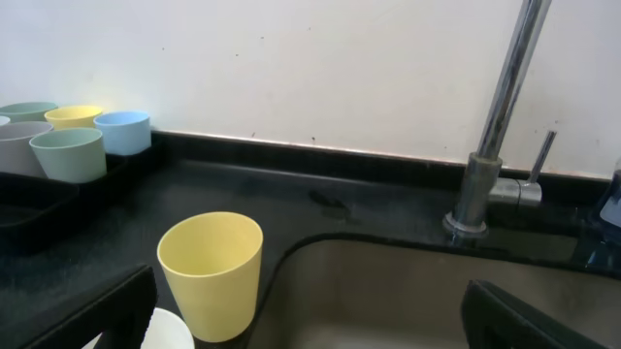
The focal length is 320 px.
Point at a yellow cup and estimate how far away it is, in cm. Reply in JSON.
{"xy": [210, 246], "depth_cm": 27.4}
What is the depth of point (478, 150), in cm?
37.4
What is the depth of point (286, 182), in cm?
49.3
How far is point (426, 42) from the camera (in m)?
0.42
